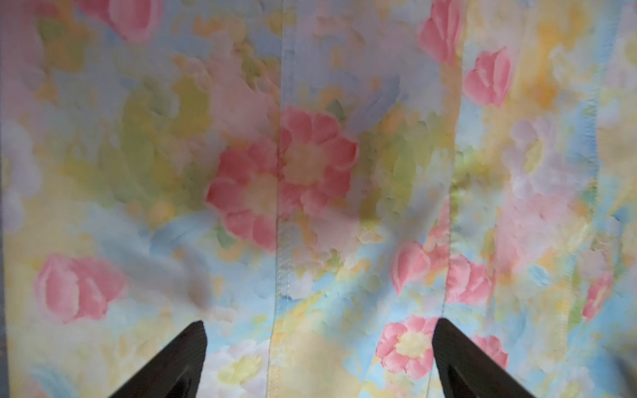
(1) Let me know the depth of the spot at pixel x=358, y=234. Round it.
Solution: Roughly 5 inches
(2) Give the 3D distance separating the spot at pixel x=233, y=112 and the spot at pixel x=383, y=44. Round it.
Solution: Roughly 3 inches
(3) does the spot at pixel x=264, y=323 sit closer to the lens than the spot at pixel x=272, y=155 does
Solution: No
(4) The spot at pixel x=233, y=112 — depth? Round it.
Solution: Roughly 4 inches
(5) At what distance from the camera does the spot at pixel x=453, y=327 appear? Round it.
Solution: Roughly 3 inches
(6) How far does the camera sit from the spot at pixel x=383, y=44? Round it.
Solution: Roughly 4 inches
